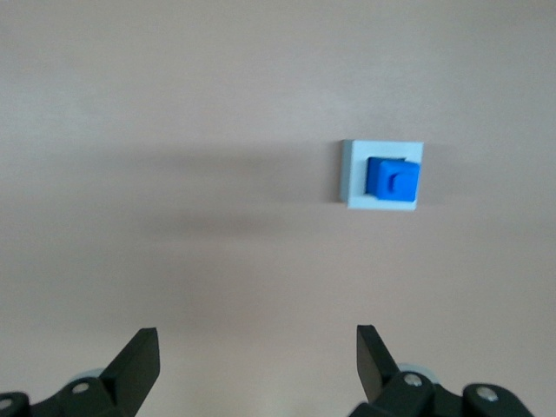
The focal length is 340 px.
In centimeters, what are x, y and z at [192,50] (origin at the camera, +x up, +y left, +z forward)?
(23.2, 13.1, 48.8)

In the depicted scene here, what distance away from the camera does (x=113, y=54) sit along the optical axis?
49.1cm

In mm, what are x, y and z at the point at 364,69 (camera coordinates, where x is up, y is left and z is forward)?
(204, -121, 488)

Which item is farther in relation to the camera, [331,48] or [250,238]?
[250,238]

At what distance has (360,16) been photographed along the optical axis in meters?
0.474

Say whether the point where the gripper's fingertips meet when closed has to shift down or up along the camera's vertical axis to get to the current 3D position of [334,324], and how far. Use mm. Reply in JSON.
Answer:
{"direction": "down", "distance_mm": 146}

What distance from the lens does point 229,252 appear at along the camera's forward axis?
55.2cm

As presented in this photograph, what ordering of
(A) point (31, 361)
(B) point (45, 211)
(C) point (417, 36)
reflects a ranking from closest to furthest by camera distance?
1. (C) point (417, 36)
2. (B) point (45, 211)
3. (A) point (31, 361)

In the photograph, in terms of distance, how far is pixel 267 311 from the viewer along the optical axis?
574 mm

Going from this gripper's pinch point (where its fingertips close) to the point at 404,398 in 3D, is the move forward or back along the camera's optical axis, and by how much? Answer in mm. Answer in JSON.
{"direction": "back", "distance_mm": 66}

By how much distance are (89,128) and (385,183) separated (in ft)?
1.469

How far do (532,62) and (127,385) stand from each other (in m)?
0.620

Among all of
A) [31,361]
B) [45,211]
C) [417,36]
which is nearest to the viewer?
[417,36]

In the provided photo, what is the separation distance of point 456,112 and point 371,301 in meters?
0.329

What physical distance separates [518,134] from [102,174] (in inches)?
25.43

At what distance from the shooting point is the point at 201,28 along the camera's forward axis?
1.579 ft

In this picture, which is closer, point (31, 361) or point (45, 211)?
point (45, 211)

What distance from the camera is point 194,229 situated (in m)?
0.545

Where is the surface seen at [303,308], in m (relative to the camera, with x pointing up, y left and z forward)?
(-0.170, -0.037, 0.571)

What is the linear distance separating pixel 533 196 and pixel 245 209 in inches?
17.92

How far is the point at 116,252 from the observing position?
1.826 ft

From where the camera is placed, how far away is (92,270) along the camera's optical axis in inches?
22.23

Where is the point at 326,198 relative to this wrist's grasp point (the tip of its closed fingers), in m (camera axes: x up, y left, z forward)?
(0.070, -0.079, 0.374)

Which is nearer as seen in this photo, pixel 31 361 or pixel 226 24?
pixel 226 24

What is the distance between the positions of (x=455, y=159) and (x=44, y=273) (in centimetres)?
70.1

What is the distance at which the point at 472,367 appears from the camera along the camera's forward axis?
1.928 ft

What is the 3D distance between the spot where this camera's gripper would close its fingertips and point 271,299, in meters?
0.425
